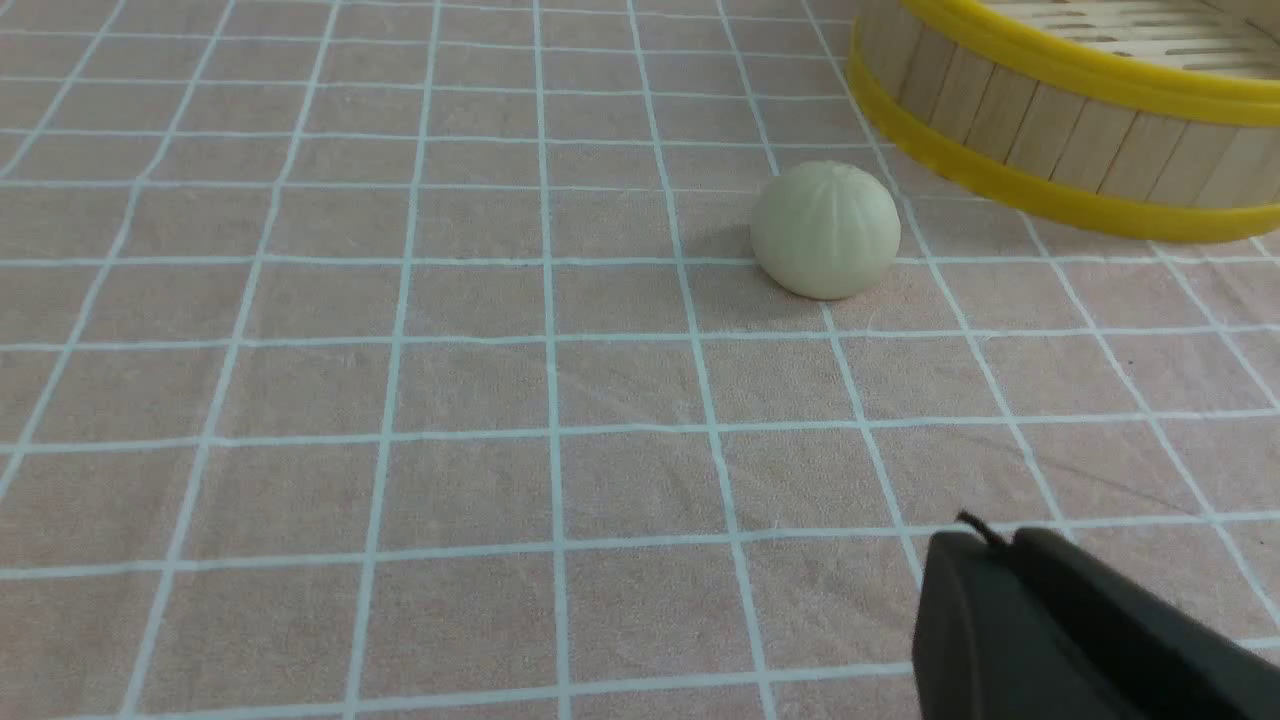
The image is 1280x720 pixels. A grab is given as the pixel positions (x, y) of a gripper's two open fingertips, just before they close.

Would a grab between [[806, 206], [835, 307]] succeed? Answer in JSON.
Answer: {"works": true}

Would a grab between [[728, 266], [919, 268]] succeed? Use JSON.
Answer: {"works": true}

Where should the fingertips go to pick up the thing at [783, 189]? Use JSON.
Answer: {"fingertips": [[715, 236], [923, 270]]}

